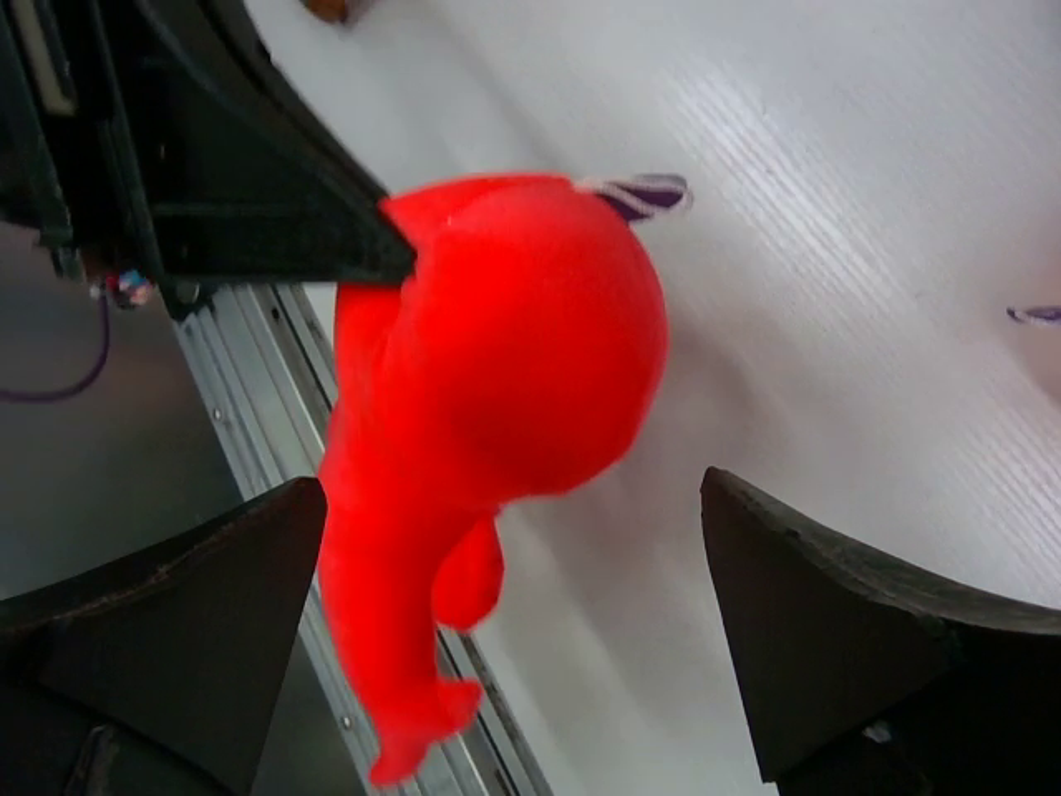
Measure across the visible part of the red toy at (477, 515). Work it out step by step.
Physical span ~ 19.0 cm
Endpoints: (451, 734), (520, 176)
Apparent span = sqrt((520 - 451)**2 + (734 - 176)**2) = 562 px
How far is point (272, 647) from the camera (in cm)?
11.9
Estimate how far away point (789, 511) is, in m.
0.11
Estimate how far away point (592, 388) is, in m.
0.19
